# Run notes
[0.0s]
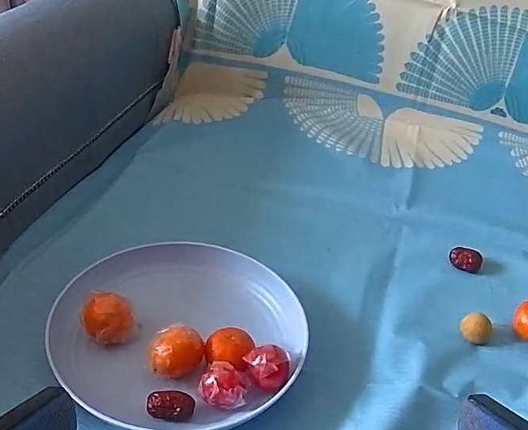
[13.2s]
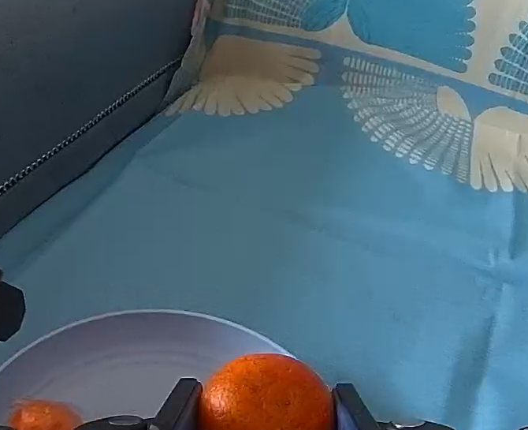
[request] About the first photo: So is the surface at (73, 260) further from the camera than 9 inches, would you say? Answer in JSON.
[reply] {"estimate": true}
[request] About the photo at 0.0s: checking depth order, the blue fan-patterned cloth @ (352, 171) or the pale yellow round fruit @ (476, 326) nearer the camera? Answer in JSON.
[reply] {"estimate": "pale yellow round fruit"}
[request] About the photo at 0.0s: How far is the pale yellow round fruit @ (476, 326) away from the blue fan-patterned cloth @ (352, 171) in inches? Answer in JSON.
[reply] {"estimate_in": 10.3}
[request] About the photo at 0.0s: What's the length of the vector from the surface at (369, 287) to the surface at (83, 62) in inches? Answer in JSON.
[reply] {"estimate_in": 15.2}
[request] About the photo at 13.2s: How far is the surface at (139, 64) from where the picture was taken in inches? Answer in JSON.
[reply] {"estimate_in": 20.9}
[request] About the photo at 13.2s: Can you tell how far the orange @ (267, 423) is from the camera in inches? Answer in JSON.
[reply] {"estimate_in": 4.6}
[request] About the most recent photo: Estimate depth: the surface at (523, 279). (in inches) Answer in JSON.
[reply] {"estimate_in": 15.4}
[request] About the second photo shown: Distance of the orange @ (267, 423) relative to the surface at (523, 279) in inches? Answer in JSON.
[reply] {"estimate_in": 13.0}
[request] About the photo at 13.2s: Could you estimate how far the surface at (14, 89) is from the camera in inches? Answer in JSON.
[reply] {"estimate_in": 15.5}
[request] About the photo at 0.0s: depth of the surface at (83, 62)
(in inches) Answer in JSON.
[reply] {"estimate_in": 24.1}
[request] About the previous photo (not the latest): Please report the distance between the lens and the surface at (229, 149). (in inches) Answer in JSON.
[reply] {"estimate_in": 27.2}
